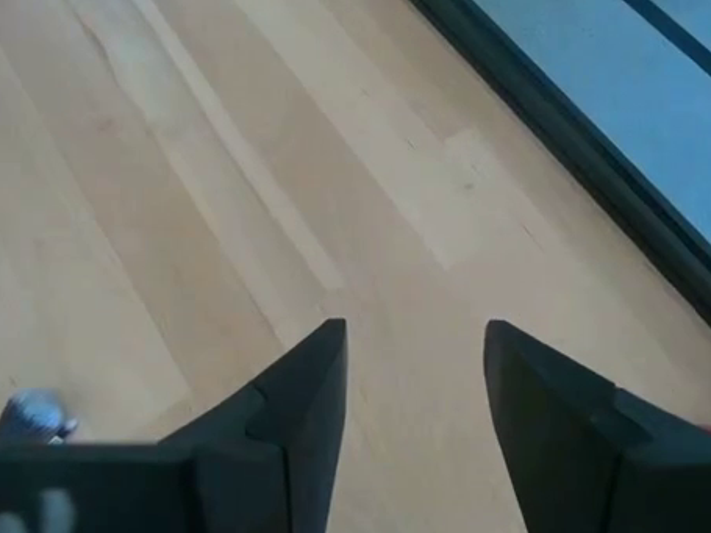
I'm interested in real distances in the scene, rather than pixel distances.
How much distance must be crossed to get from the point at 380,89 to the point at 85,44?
0.631 feet

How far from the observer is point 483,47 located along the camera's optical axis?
0.331m

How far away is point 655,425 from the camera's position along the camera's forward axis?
2.49 inches

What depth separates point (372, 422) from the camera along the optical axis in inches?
9.77

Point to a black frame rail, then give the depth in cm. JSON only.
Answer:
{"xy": [605, 174], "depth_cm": 29.9}

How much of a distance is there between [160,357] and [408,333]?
0.412 feet

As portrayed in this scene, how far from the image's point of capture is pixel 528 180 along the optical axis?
12.17 inches

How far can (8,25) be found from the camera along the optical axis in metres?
0.335

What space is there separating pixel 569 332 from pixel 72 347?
25.5 centimetres

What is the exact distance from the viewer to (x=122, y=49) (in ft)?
1.090

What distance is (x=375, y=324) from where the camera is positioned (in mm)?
268

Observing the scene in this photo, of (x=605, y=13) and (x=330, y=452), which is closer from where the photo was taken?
(x=330, y=452)

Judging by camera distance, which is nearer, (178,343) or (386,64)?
(178,343)

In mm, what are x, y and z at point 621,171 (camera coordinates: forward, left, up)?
(298, -156, 56)

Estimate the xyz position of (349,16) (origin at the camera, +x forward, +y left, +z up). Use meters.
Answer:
(0.354, 0.004, 0.172)

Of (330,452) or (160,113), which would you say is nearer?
(330,452)

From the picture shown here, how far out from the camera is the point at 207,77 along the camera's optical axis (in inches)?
12.86

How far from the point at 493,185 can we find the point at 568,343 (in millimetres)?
101
